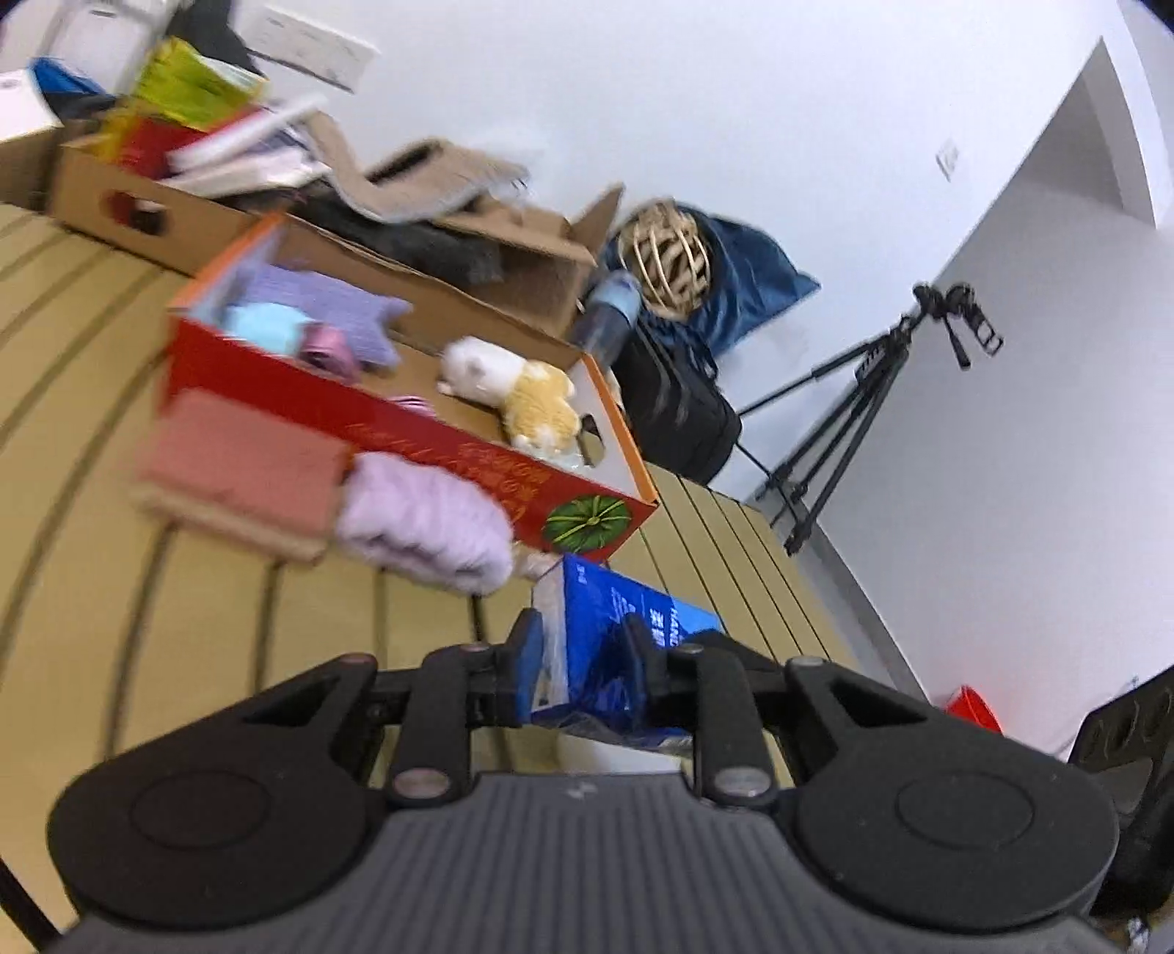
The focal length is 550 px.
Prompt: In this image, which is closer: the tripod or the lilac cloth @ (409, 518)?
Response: the lilac cloth

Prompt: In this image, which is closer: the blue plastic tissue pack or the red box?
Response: the blue plastic tissue pack

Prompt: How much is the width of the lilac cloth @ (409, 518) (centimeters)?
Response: 6.2 centimeters

